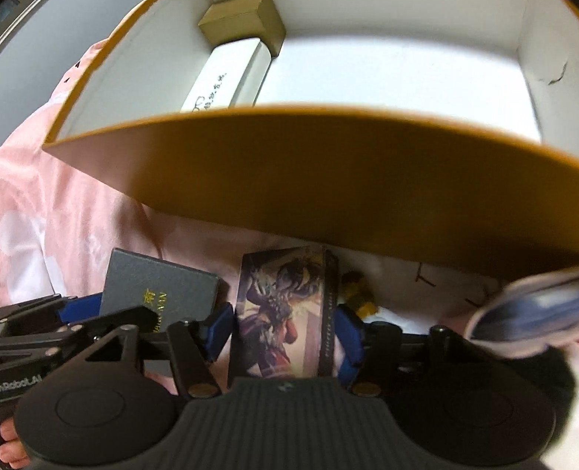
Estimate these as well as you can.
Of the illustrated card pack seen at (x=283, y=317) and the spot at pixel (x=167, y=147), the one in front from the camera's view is the spot at pixel (x=167, y=147).
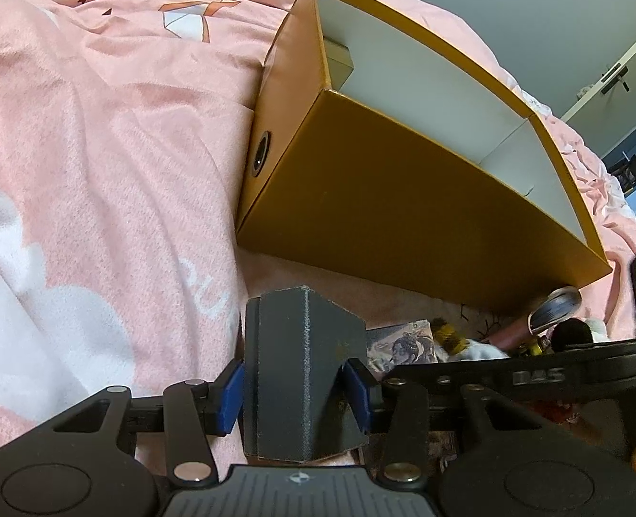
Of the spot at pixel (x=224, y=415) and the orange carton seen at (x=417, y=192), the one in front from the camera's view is the spot at pixel (x=224, y=415).
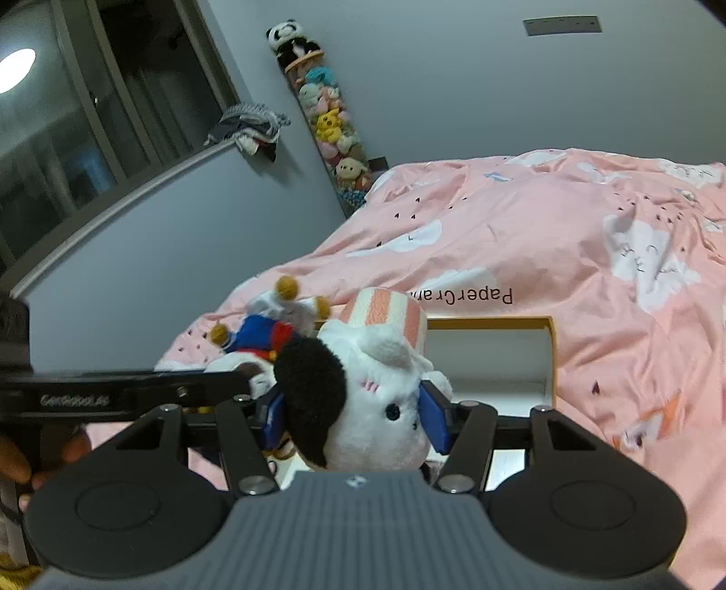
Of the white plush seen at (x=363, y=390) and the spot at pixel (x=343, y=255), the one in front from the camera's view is the white plush seen at (x=363, y=390).
